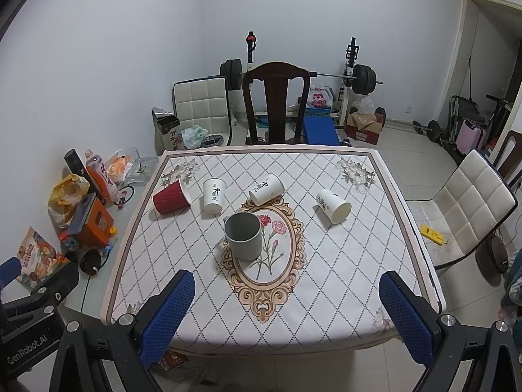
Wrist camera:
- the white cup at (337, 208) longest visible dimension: 0.103 metres
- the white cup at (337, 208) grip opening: 0.060 metres
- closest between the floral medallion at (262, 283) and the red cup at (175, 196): the floral medallion
